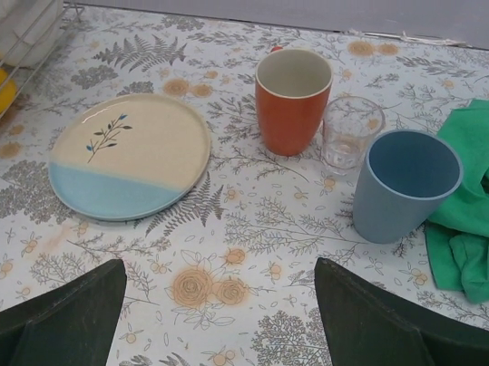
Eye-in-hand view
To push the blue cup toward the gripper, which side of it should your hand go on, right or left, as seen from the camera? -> right
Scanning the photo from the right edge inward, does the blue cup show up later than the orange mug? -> no
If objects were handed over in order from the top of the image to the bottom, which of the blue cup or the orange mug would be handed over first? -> the orange mug
